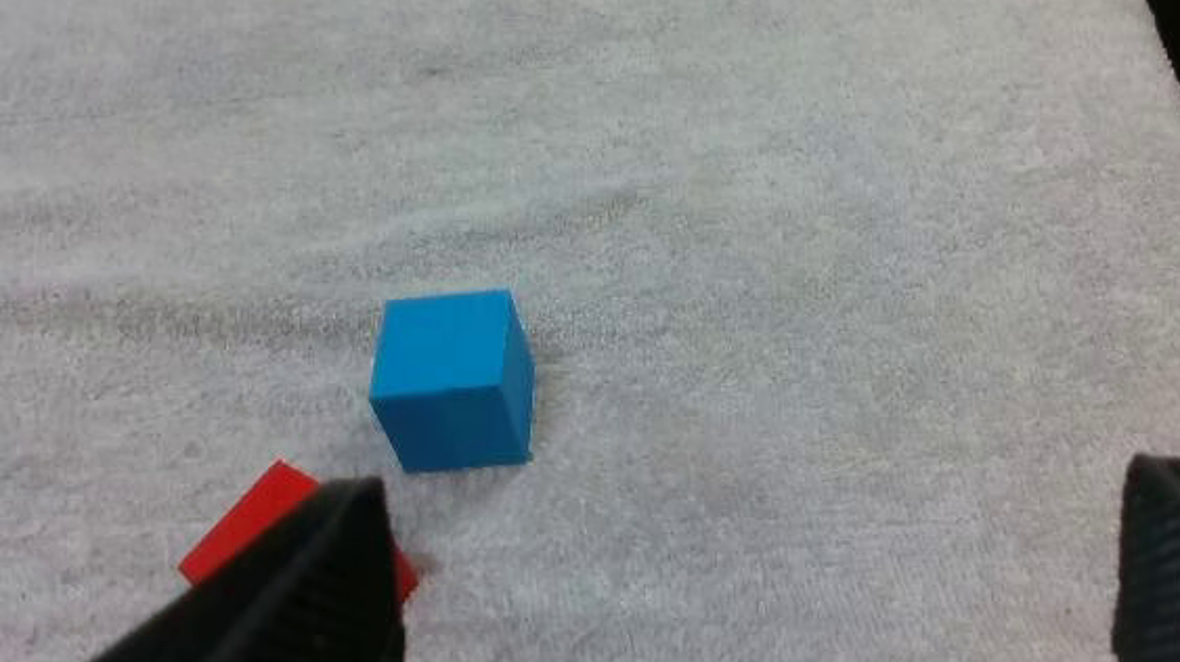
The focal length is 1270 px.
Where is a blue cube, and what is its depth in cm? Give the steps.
Pixel: (449, 378)
Opposite edges: (444, 296), (459, 469)
Size in pixels = √((459 - 444)² + (469 - 296)²) = 174 px
Physical size ≈ 5.3 cm
Distance = focal length · physical size / size in pixels = 1270 · 5.3 / 174 = 38.7 cm
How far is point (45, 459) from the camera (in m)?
0.416
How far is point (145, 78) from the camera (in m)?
0.556
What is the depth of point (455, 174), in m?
0.490
